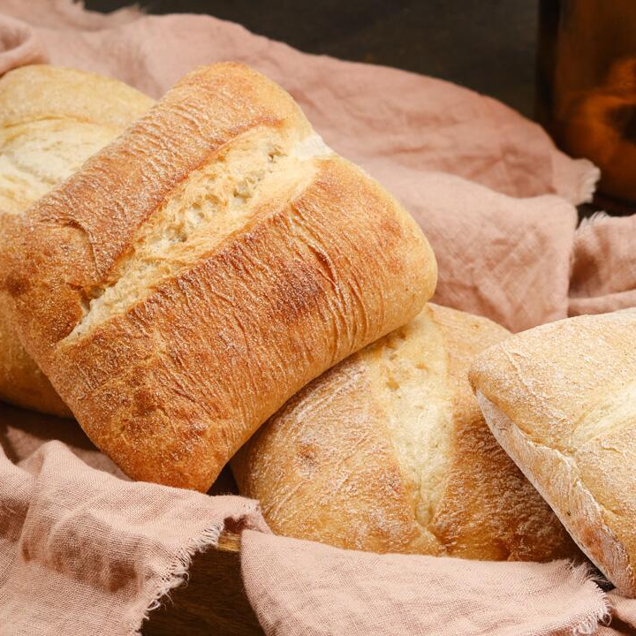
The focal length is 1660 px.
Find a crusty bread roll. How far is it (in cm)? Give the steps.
Location: (205, 274)
Edge pixels: (52, 379), (358, 169)
Size in the image = sqrt((358 - 52)^2 + (379 - 169)^2) = 371 px
True size: about 10.7 cm
Distance = focal length * true size / size in the image = 1660 * 10.7 / 371 = 47.9 cm
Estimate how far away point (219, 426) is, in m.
0.469
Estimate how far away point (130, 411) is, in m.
0.467
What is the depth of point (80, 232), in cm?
48.1
